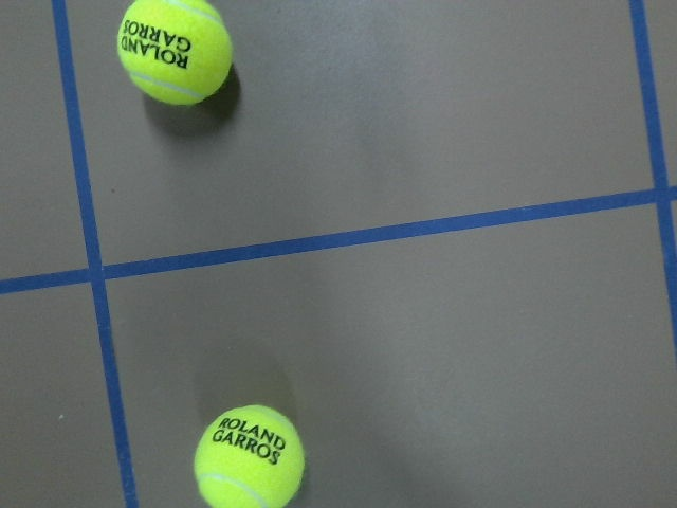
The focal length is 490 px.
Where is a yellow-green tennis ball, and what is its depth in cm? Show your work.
Location: (175, 48)
Edges: (119, 52), (232, 52)
Span in pixels = 232 − 119 = 113 px
Actual span ≈ 6.7 cm
Distance = focal length × actual span / span in pixels = 490 × 6.7 / 113 = 29.1 cm
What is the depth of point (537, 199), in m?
0.34
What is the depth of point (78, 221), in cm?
35.0
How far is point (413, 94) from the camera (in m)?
0.34
